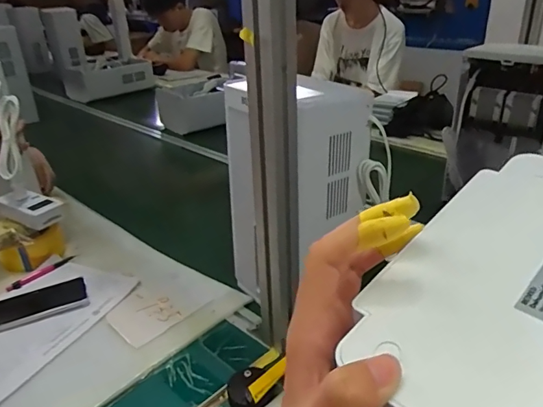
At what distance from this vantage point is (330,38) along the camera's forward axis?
2.050 m

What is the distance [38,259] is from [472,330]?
2.937 feet

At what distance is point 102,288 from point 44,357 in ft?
0.511

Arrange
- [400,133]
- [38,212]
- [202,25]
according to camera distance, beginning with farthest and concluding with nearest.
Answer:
[202,25], [400,133], [38,212]

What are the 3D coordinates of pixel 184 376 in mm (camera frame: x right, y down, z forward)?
(-118, 236, 629)

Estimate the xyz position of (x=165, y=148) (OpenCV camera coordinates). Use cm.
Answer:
(-36.8, -19.2, 159.9)

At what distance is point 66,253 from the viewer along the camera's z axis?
0.933m

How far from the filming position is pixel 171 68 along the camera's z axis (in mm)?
2647

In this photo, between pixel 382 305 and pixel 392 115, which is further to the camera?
pixel 392 115

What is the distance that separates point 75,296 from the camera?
780mm

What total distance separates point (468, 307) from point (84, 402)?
55.1cm

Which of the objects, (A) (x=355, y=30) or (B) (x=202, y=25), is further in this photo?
(B) (x=202, y=25)

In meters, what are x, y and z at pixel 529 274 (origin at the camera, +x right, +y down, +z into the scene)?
(0.118, 0.033, 0.205)

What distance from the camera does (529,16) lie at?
3.421ft

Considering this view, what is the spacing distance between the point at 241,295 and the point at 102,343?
220 millimetres

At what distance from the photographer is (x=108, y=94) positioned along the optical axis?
227.6 centimetres

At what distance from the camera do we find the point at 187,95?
160.1 cm

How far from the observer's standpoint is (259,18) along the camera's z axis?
45.9cm

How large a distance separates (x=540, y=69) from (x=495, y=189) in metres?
0.784

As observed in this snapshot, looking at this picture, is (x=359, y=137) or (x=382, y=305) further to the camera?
(x=359, y=137)

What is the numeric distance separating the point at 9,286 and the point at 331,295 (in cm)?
78.4

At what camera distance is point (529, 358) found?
0.572ft

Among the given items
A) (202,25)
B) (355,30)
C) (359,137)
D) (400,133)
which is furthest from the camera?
(202,25)
